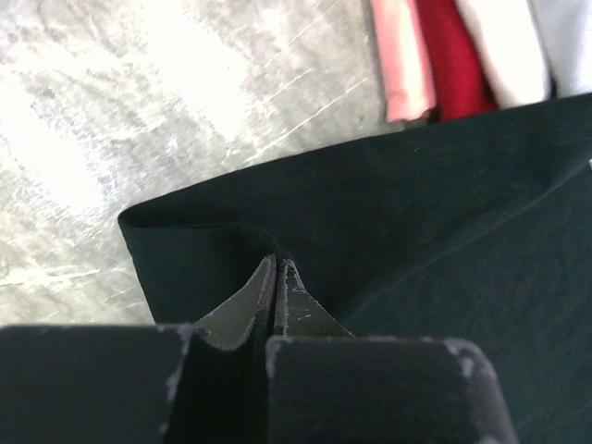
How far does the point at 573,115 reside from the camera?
170 millimetres

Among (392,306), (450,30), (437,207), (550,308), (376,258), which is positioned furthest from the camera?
(550,308)

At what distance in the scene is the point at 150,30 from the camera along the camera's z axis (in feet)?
0.590

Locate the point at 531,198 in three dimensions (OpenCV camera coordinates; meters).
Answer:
(0.127, -0.014, 0.192)

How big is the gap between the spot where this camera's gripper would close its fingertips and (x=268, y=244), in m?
0.060

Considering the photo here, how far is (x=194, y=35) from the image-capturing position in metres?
0.186

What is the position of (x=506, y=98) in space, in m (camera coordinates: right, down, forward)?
(0.108, -0.064, 0.183)

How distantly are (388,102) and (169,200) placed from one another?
14.0cm

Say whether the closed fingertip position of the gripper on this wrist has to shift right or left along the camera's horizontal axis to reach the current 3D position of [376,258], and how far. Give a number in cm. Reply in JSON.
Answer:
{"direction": "right", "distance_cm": 5.8}

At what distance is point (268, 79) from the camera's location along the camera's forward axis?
0.664ft

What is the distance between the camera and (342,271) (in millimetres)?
239

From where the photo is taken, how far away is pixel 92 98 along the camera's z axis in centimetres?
18.0

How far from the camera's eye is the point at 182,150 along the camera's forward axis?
19.9 cm

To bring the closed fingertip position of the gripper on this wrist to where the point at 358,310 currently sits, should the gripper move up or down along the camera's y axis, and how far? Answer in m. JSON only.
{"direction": "down", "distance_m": 0.043}

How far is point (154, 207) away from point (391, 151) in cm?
13.7

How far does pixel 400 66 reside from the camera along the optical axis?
0.654 feet

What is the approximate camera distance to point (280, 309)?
0.301 ft

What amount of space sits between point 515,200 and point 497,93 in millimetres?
57

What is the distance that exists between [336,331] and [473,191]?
15.8 centimetres

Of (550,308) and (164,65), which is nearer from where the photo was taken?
(164,65)

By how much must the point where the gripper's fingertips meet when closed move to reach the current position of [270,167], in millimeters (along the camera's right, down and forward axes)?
(-8, -51, 63)

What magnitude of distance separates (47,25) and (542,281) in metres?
0.382

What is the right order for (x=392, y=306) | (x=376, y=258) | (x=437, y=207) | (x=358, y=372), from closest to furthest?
(x=358, y=372) < (x=437, y=207) < (x=376, y=258) < (x=392, y=306)

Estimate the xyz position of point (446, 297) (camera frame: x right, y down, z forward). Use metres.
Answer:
(0.118, 0.057, 0.279)

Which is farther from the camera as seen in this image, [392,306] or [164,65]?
[392,306]

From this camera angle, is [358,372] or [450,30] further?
[450,30]

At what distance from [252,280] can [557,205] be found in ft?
0.939
